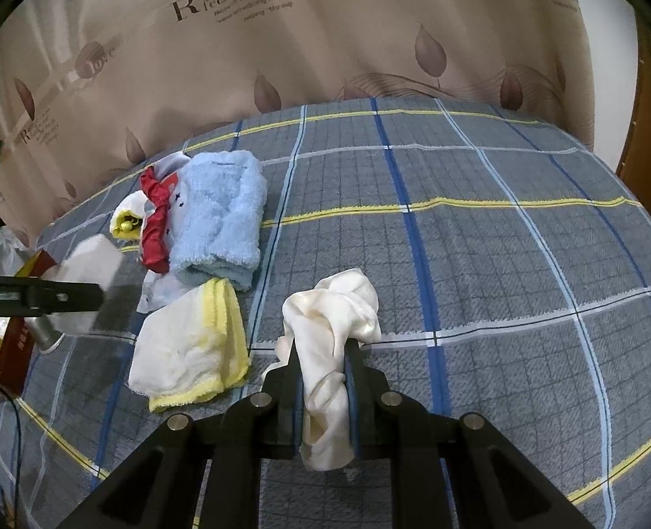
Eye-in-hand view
**Find the depth of the grey plaid blanket at column 480, row 251. Tell me briefly.**
Roughly 16.4 cm from the viewpoint.

**How big is the depth gap between the spot at column 453, row 144 and the spot at column 471, row 354? Answer in a sentence.**
The spot at column 453, row 144 is farther by 14.6 cm.

**What's the depth of the beige leaf-print curtain at column 325, row 43 in this frame? Tell me briefly.**
30.4 cm, roughly.

**How far off is the spot at column 525, row 302 from whoever took this picture? Tell me briefly.**
13.2 cm.

**Need depth of the spot at column 390, row 274 from the camera. Tell me briefly.**
Maybe 16.6 cm.

**I'd like to know the distance between the spot at column 176, row 262 and the spot at column 471, row 354. Tell me briefly.**
About 17.3 cm, straight-line.

**How far apart, point to point, are the beige leaf-print curtain at column 325, row 43 and the spot at column 159, row 301? Answer in a sentence.**
I'd say 39.6 cm.

